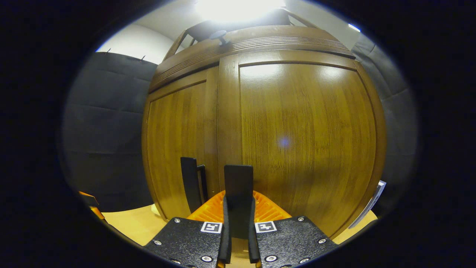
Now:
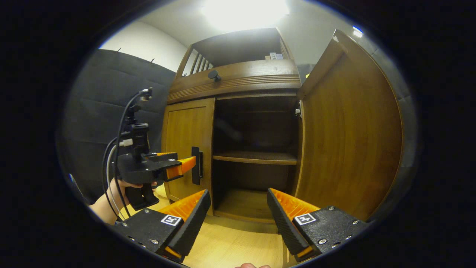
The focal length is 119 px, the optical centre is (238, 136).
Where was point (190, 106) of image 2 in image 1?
[178, 87]
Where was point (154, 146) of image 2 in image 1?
hidden
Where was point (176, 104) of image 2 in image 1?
[160, 89]
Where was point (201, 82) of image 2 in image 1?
[199, 52]
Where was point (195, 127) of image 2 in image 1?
[185, 121]
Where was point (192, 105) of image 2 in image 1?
[182, 84]
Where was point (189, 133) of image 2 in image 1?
[176, 133]
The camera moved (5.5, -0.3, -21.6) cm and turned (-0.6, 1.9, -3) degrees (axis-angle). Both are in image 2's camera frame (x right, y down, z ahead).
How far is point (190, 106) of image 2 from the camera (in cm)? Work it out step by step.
Same point in image 1: (178, 87)
Lens distortion: too large to triangulate
Depth ~ 44.4 cm
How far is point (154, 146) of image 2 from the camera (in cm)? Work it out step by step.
Same point in image 1: hidden, so can't triangulate
Depth ~ 103.4 cm
